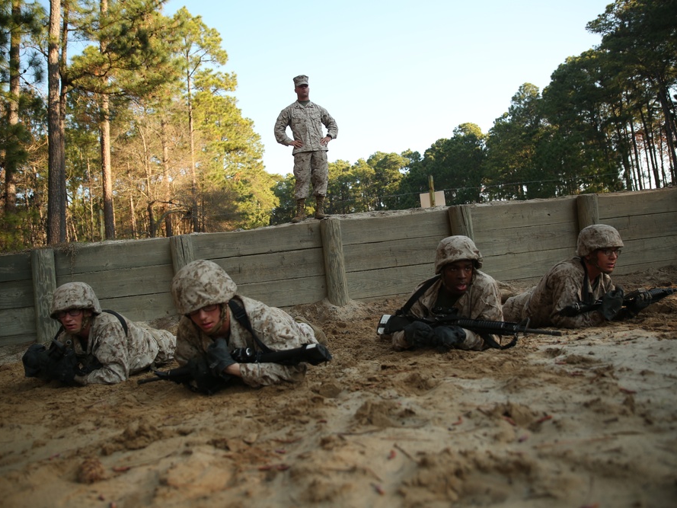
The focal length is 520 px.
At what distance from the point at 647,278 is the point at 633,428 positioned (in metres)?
6.95

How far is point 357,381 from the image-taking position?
3.94 m

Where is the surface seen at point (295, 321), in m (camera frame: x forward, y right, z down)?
(5.12, -0.42, 0.66)

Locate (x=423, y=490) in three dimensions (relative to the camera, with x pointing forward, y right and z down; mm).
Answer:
(2091, 339, 951)

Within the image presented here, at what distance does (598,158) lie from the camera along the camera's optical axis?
31.2 m

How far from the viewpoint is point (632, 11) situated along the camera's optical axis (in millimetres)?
30639

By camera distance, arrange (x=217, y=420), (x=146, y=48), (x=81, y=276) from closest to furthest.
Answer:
(x=217, y=420) < (x=81, y=276) < (x=146, y=48)

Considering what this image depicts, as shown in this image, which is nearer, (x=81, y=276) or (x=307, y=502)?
(x=307, y=502)

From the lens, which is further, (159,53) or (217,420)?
(159,53)

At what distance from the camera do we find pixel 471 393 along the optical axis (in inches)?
130

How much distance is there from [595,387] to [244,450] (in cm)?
205

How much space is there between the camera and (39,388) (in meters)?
4.92

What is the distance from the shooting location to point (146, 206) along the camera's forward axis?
3068 cm

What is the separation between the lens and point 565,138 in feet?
107

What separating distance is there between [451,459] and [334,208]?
168ft

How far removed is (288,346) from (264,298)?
3664 millimetres

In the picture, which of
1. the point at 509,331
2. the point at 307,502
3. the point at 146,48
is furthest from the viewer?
the point at 146,48

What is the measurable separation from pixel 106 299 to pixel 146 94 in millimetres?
7428

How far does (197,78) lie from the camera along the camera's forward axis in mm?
33095

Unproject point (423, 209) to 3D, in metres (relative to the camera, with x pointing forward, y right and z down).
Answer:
(8.32, 1.35, -0.71)

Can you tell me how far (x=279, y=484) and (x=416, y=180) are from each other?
146 ft

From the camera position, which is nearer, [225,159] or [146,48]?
[146,48]

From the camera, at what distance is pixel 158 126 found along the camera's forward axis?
30836 millimetres
